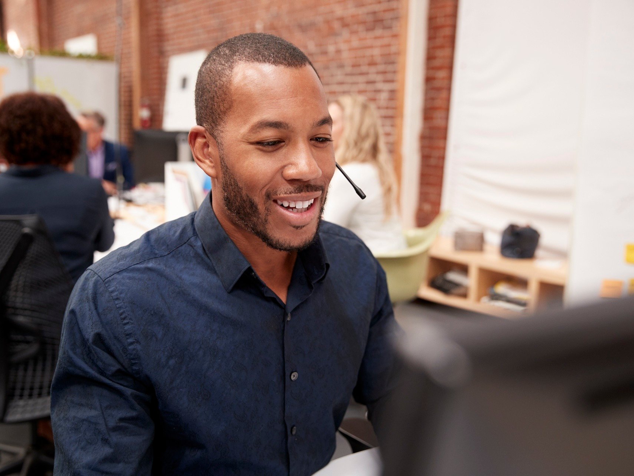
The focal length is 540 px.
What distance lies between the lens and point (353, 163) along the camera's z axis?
8.91 ft

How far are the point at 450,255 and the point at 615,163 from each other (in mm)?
1411

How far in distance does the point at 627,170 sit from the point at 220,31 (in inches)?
189

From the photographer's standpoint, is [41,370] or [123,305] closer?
[123,305]

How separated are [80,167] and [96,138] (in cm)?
149

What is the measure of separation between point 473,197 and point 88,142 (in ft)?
10.7

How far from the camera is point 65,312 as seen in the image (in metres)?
0.85

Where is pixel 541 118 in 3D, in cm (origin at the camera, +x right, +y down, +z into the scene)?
(143, -76, 347)

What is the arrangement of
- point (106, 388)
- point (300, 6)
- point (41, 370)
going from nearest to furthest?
point (106, 388) → point (41, 370) → point (300, 6)

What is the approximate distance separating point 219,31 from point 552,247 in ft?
13.9

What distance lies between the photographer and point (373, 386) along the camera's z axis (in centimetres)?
111

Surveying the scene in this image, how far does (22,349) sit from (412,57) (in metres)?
3.18

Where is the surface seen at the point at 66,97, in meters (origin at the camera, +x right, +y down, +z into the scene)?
(-2.98, -1.67, 6.39)

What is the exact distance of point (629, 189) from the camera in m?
2.21

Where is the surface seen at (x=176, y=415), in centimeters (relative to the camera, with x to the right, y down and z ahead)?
(-22, 28, 86)

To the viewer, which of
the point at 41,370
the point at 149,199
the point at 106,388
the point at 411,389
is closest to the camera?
the point at 411,389

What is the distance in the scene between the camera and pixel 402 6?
12.8 feet

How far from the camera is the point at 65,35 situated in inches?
359

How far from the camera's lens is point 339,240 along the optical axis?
114 centimetres

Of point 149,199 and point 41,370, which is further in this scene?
point 149,199

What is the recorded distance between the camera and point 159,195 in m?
3.67

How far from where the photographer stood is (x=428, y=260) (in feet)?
12.2

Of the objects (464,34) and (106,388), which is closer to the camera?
(106,388)
